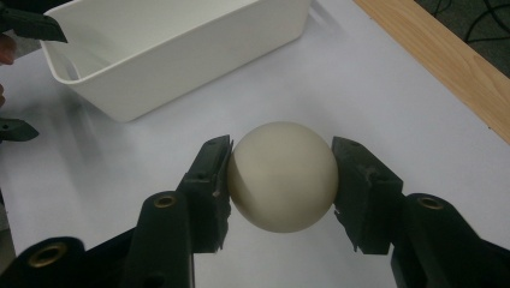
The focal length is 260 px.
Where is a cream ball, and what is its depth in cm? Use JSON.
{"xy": [283, 177], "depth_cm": 8.4}
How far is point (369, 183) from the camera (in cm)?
7.2
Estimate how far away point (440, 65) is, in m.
0.350
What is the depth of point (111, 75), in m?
0.230
